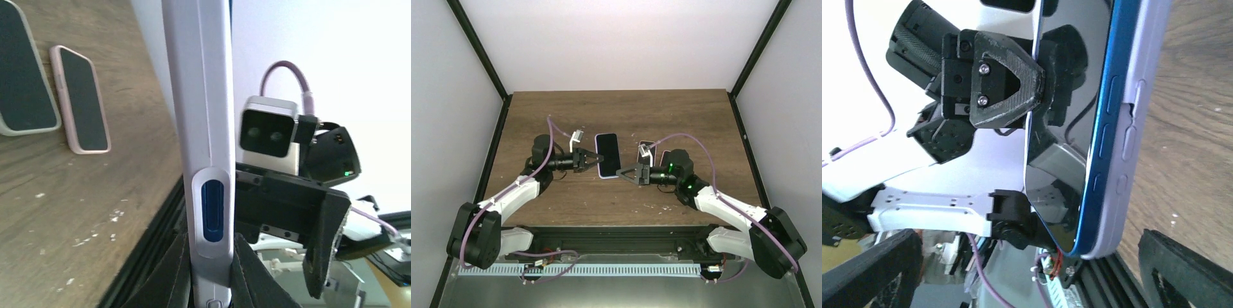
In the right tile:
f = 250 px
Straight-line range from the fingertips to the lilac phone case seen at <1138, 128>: 2.2 inches.
